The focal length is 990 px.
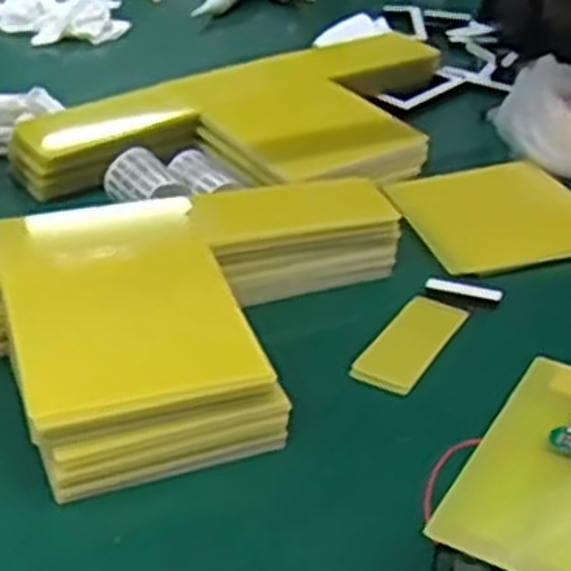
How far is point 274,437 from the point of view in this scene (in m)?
0.560

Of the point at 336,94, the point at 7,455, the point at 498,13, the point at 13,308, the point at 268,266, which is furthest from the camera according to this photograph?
the point at 498,13

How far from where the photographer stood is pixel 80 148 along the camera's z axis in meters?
0.794

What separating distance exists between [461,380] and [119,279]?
0.224m

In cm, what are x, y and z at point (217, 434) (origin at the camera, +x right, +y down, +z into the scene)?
(-3.8, 8.3, 54.3)

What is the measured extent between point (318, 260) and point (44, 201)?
0.800 ft

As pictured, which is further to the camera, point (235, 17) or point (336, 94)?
point (235, 17)

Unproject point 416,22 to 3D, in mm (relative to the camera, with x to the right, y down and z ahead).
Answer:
(142, -283, 1098)

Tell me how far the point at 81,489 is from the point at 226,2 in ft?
2.373

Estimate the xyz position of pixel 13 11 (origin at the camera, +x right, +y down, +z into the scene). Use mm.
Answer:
(-294, -293, 1090)

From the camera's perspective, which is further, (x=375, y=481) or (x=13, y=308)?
(x=13, y=308)

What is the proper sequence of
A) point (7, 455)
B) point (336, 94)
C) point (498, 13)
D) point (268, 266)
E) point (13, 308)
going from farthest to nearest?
point (498, 13) → point (336, 94) → point (268, 266) → point (13, 308) → point (7, 455)

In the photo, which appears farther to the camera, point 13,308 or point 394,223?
point 394,223

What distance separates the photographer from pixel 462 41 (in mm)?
1041

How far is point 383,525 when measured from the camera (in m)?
0.526

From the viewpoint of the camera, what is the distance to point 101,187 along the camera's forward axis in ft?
2.585

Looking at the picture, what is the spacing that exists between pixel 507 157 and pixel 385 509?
0.427m

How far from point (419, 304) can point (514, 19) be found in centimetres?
53.2

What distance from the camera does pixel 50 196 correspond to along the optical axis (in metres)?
0.794

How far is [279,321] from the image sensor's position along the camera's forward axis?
2.130 feet

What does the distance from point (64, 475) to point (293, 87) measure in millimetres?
474

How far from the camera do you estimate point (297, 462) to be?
21.90 inches

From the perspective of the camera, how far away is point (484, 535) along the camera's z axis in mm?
411
